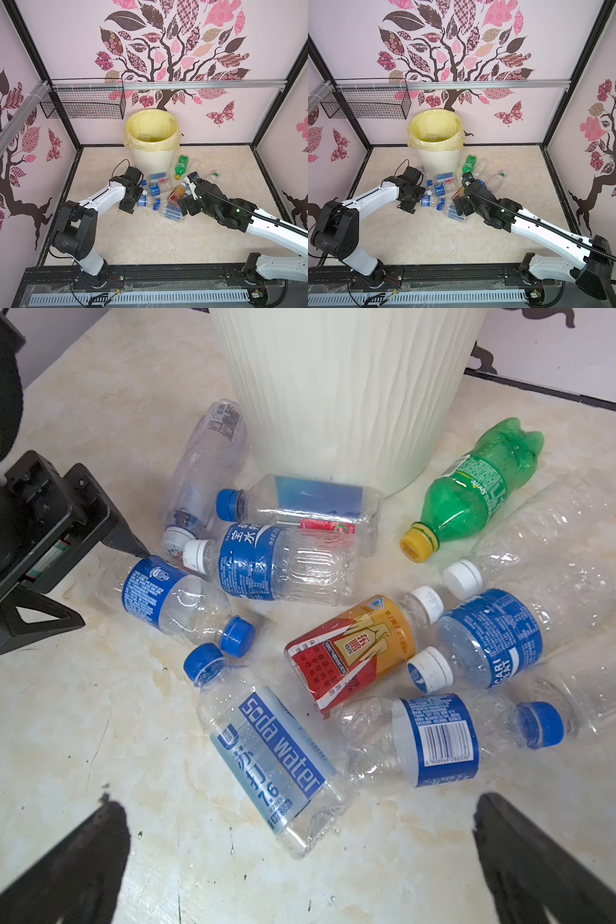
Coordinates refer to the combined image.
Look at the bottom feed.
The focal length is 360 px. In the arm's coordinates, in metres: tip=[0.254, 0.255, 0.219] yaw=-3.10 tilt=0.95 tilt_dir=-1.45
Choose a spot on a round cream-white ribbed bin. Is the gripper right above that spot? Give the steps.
Round cream-white ribbed bin: at (346, 391)
Where the gripper would land: (321, 810)
Error right in the image ≈ 0.032 m
Error up in the image ≈ 0.260 m
Image right, in the arm's axes = (cos(yaw), sin(yaw)) = (cos(-3.10), sin(-3.10)) = (-0.999, -0.042)
Image up, in the arm's axes = (-sin(yaw), cos(yaw)) = (0.042, -0.999)
Move = error right * image right + error up * image up = 0.032 * (-0.999, -0.042) + 0.260 * (0.042, -0.999) = (-0.021, -0.261) m
Goal = tip + move = (0.254, 0.255) + (-0.021, -0.261) = (0.233, -0.006) m
Distance to move = sqrt((-0.021)^2 + (-0.261)^2) = 0.262 m
Lined up (within 0.02 m)? 0.262 >= 0.02, so no
